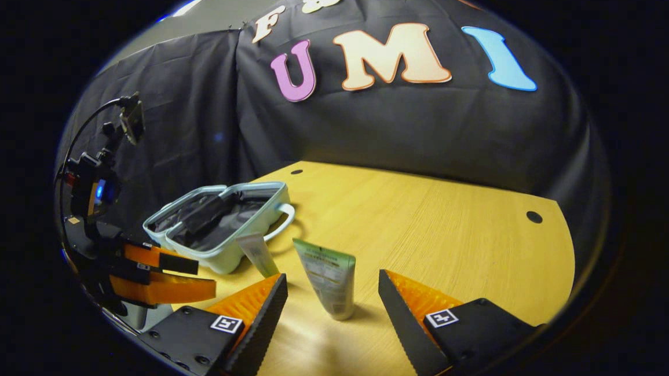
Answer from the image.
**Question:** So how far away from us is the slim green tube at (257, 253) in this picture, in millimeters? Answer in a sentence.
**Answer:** The range from the camera to the slim green tube at (257, 253) is 210 mm.

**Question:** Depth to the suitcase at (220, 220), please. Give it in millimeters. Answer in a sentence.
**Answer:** Along the camera's viewing axis, the suitcase at (220, 220) is 463 mm out.

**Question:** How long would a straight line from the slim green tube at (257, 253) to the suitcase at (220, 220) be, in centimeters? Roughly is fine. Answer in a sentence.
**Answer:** The direct distance between the slim green tube at (257, 253) and the suitcase at (220, 220) works out to 34 cm.

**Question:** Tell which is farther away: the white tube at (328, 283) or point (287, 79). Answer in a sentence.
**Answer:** Out of the white tube at (328, 283) and point (287, 79), the one further from the camera is point (287, 79).

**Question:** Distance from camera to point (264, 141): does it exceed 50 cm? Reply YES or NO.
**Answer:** YES

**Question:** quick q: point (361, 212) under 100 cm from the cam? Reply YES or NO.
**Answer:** YES

